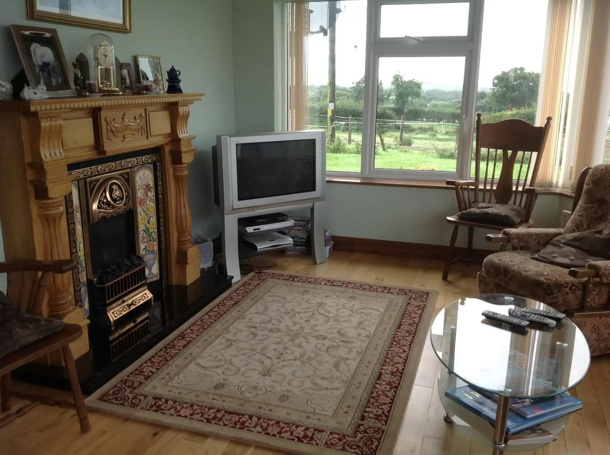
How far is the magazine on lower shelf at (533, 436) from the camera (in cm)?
196.8
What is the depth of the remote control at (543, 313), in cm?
237.7
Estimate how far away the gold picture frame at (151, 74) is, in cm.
348.8
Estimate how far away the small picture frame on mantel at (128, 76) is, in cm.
325.6
